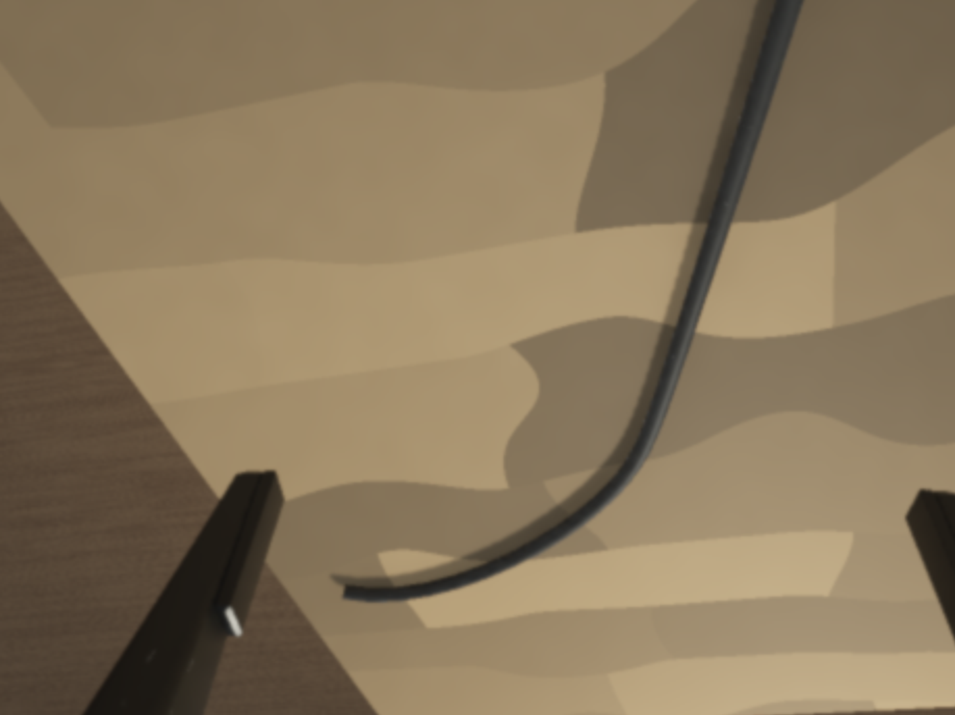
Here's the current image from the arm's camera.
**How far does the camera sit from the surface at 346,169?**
Approximately 8.4 inches.

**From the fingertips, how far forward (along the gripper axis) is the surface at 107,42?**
Approximately 4.2 inches.

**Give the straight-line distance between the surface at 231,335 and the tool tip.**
Approximately 6.6 inches.

